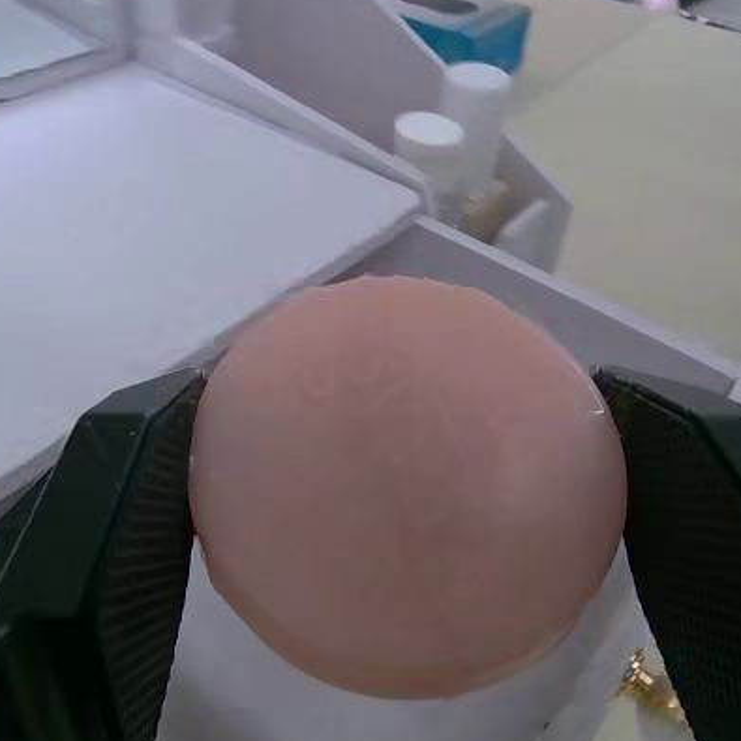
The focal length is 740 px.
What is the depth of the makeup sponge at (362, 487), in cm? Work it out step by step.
Physical span ≈ 5.2 cm
Edges: (190, 487), (625, 487)
Span in pixels = 625 − 190 = 435 px
Depth = focal length × physical span ÷ span in pixels = 740 × 5.2 ÷ 435 = 8.8 cm
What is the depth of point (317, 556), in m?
0.083
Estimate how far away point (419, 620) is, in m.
0.079
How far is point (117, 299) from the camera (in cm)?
17.0
